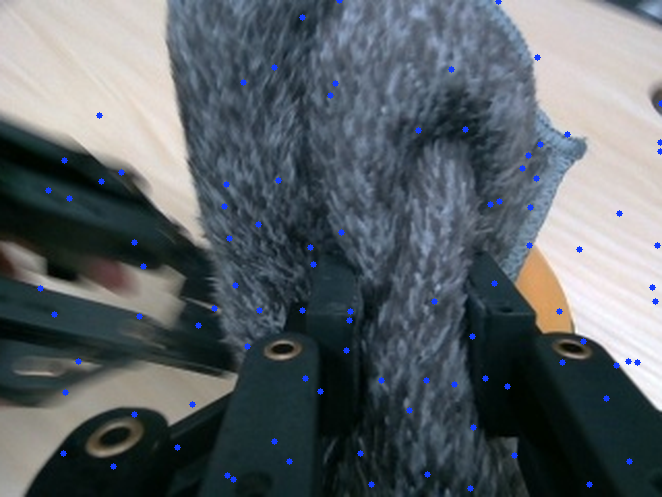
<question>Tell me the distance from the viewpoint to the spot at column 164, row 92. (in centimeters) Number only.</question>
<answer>35.1</answer>
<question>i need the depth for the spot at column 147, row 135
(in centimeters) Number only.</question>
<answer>32.9</answer>
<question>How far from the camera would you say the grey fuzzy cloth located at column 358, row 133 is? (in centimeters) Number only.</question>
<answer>8.5</answer>
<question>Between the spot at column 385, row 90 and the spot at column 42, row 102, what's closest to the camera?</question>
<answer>spot at column 385, row 90</answer>
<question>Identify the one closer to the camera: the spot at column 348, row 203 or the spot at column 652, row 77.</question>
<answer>spot at column 348, row 203</answer>
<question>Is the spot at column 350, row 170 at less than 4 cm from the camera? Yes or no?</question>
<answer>No</answer>
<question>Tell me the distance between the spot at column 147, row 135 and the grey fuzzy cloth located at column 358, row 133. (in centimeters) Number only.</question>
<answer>28.5</answer>
